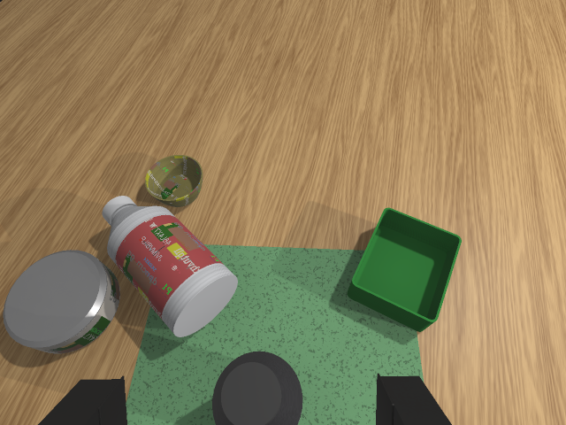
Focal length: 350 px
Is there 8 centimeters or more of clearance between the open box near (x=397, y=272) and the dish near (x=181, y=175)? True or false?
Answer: True.
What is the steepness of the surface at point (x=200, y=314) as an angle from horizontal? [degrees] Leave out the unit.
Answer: 90
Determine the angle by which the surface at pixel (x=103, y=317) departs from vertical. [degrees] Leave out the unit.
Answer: 0
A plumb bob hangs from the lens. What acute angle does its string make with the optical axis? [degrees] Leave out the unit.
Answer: 31
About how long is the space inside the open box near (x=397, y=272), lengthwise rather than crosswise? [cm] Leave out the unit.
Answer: 8
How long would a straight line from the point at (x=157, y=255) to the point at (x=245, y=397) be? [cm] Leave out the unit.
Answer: 14
